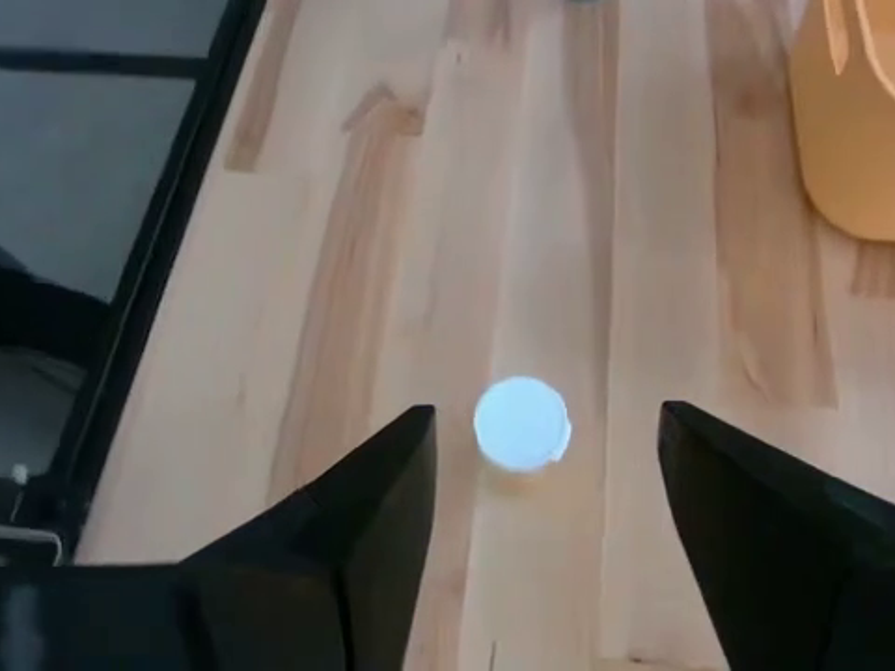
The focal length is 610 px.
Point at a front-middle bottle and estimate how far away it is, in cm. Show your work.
Pixel: (521, 424)
Edge pixels: (474, 424), (571, 424)
Span in pixels = 571 - 474 = 97 px
Physical span ≈ 2.7 cm
Depth = focal length × physical span / span in pixels = 610 × 2.7 / 97 = 17.0 cm
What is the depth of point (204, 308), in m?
0.247
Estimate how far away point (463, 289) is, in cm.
24.8
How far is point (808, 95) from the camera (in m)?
0.246
